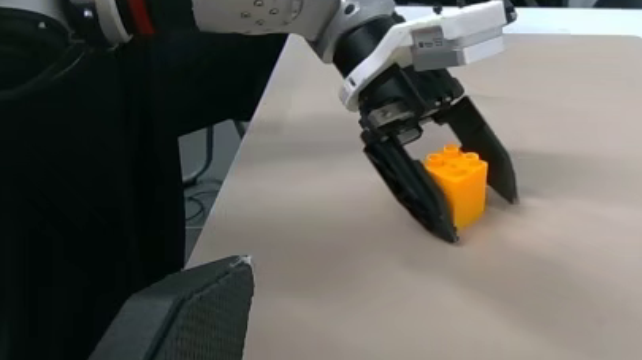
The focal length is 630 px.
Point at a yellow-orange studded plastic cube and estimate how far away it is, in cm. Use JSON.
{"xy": [458, 172], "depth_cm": 35.3}
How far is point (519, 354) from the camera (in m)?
0.282
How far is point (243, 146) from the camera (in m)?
0.454
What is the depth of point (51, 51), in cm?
34.7
